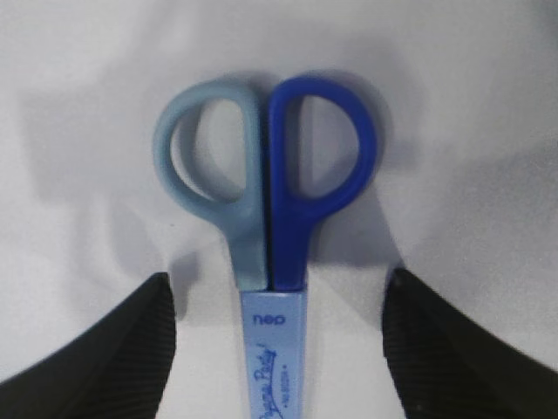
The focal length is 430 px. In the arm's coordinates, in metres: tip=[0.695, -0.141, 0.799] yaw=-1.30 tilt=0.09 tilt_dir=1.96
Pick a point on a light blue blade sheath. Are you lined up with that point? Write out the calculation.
Light blue blade sheath: at (274, 340)
Where the gripper would land: (276, 282)
Error right in the picture: about -0.001 m
Error up in the picture: about -0.013 m
Picture right, in the arm's axes = (cos(yaw), sin(yaw)) = (cos(-1.30), sin(-1.30)) = (0.267, -0.964)
Picture up, in the arm's axes = (-sin(yaw), cos(yaw)) = (0.964, 0.267)
Move = error right * picture right + error up * picture up = -0.001 * (0.267, -0.964) + (-0.013) * (0.964, 0.267) = (-0.013, -0.003) m
Goal = tip + move = (0.695, -0.141) + (-0.013, -0.003) = (0.682, -0.144) m
Length of the move = sqrt((-0.013)^2 + (-0.003)^2) = 0.013 m
Lined up (within 0.02 m)? 0.013 < 0.02, so yes
